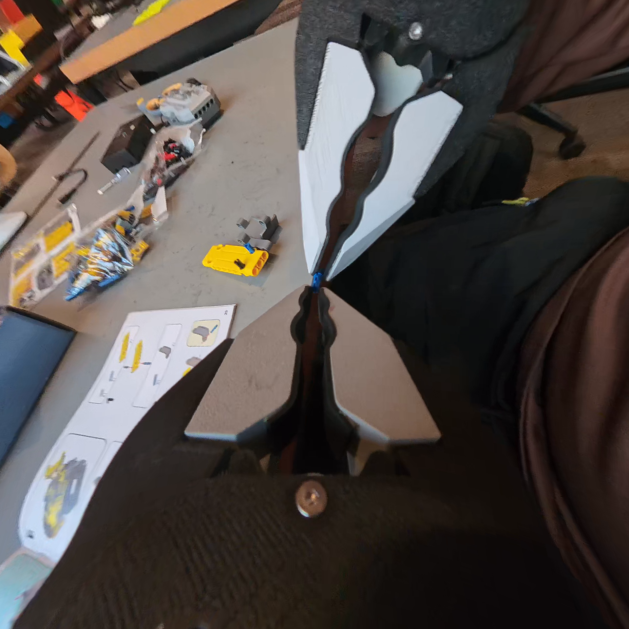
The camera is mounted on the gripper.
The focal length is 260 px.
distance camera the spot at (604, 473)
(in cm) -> 13.4 cm
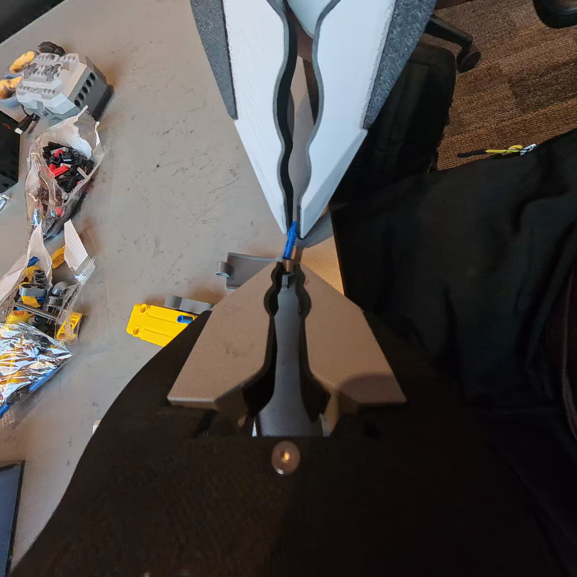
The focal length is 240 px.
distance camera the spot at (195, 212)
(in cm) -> 19.4 cm
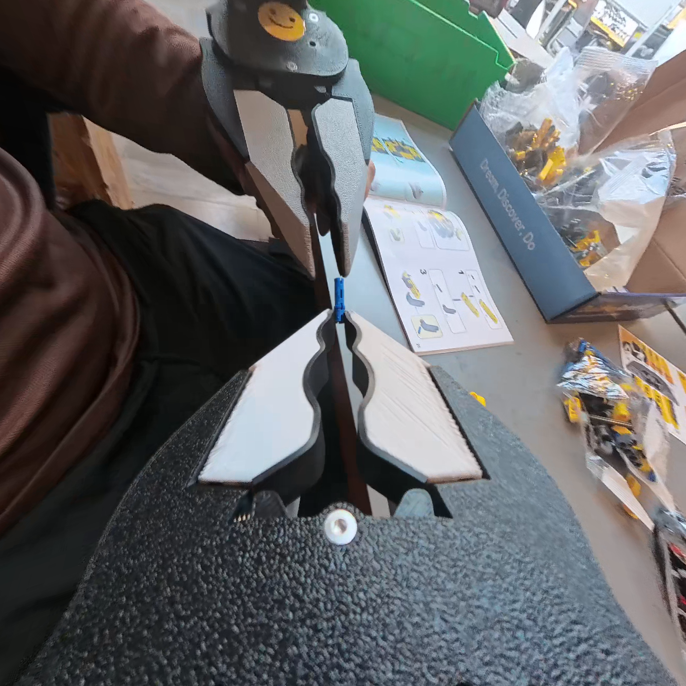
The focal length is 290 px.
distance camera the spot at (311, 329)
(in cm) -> 11.7 cm
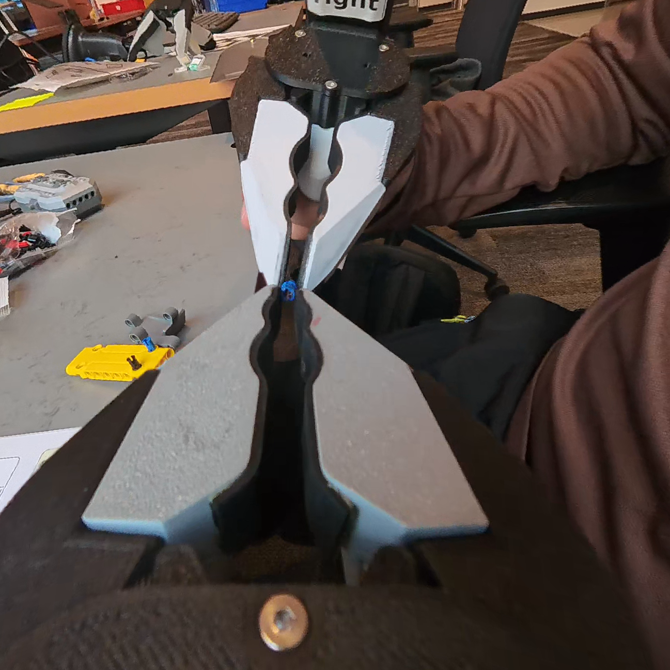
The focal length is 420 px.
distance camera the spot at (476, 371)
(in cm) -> 32.4 cm
